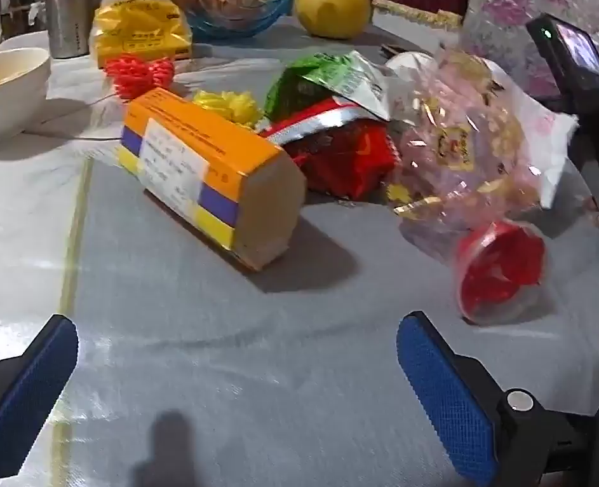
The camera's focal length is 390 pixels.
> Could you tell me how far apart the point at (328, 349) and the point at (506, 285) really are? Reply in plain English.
My estimate is 3.8 inches.
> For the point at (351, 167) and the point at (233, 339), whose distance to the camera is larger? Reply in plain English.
The point at (351, 167) is more distant.
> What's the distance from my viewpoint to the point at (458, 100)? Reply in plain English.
About 7.6 inches from the camera.
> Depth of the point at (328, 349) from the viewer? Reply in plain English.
Looks like 6.6 inches.
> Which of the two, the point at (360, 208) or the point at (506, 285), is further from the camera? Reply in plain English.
The point at (360, 208) is the more distant one.
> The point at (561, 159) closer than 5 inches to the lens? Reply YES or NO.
NO
